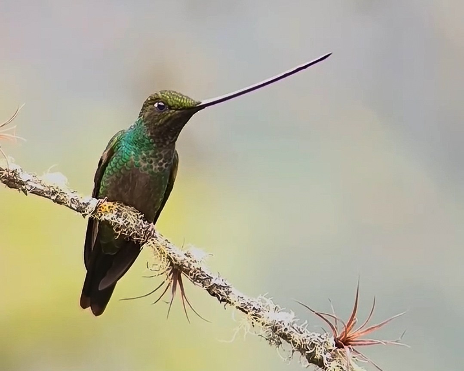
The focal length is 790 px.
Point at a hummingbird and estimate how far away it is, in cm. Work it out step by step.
Position in the image: (141, 183)
Edge pixels: (80, 305), (329, 53)
Span in pixels = sqrt((329 - 80)**2 + (305 - 53)**2) = 354 px
Real span ~ 21.5 cm
Depth = focal length * real span / span in pixels = 790 * 21.5 / 354 = 48.0 cm
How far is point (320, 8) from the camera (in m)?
0.632
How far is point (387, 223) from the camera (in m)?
0.600
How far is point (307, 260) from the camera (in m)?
0.597
